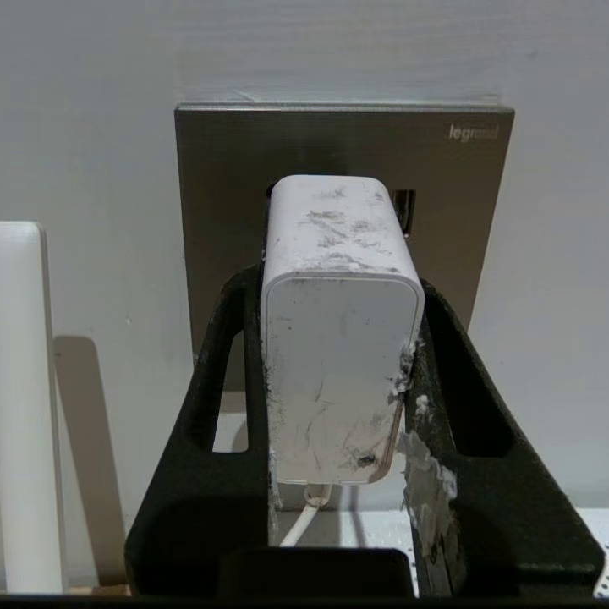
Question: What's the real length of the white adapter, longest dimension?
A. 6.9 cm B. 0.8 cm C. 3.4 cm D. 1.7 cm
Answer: A.

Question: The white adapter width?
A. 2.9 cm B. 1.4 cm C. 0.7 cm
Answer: A.

